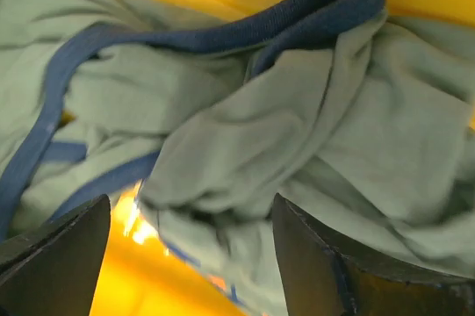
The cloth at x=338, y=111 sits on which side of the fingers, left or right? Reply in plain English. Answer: Compared with the jaws, the cloth at x=338, y=111 is off to the right.
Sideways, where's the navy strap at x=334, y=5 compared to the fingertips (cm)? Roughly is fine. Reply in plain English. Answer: The lateral shift required before the jaws line up with the navy strap at x=334, y=5 is 6 cm to the right.
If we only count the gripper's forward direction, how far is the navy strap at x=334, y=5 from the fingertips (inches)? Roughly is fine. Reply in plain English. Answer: To be level with the navy strap at x=334, y=5, the gripper must still advance 3 in.
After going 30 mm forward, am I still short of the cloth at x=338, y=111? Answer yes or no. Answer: Yes
